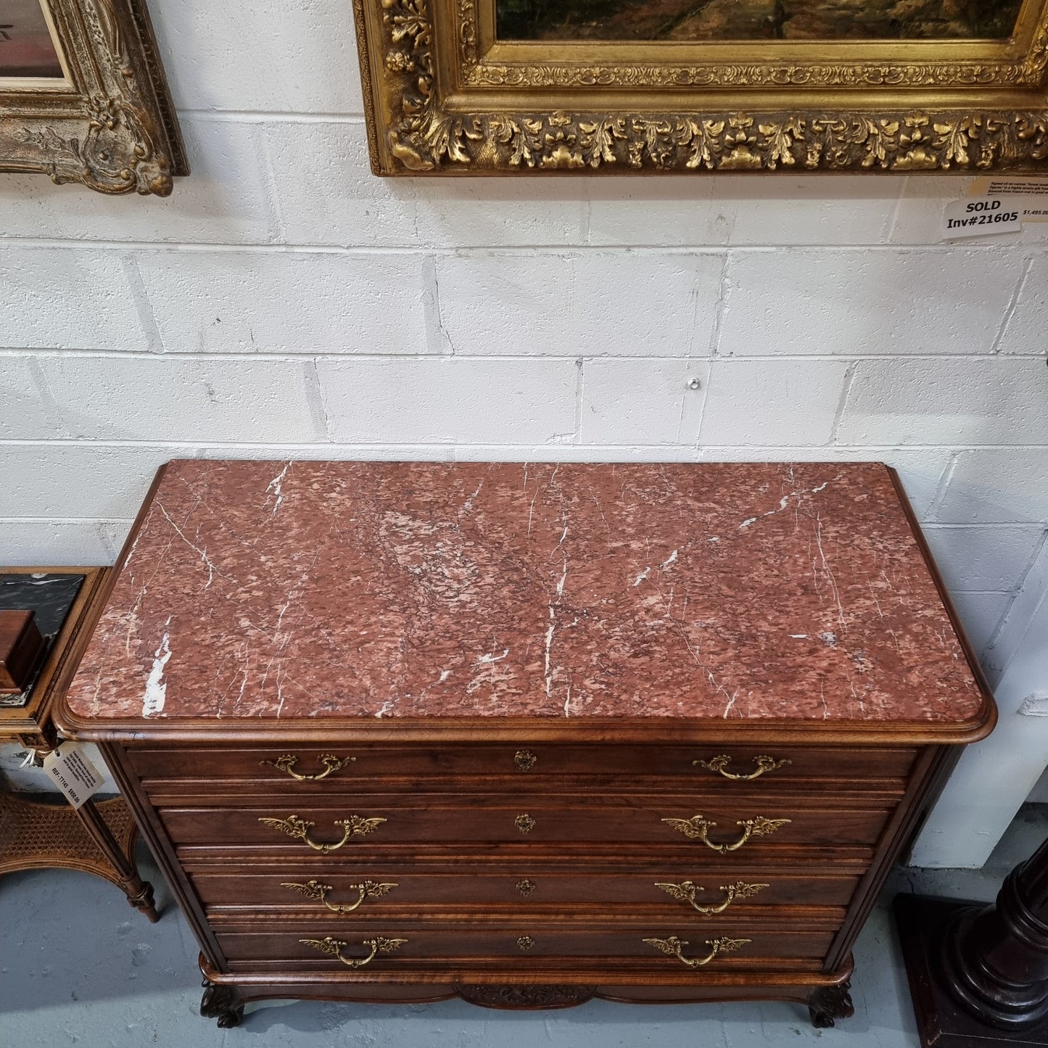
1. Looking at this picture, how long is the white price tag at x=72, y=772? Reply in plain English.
around 0.09m
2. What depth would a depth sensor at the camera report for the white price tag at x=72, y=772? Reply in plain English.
I'd estimate 1.92m.
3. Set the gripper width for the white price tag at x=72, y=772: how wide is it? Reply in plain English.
Roughly 0.06m.
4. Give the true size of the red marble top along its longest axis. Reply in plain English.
1.09m, roughly.
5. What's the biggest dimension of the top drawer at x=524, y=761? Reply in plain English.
It's 0.98m long.
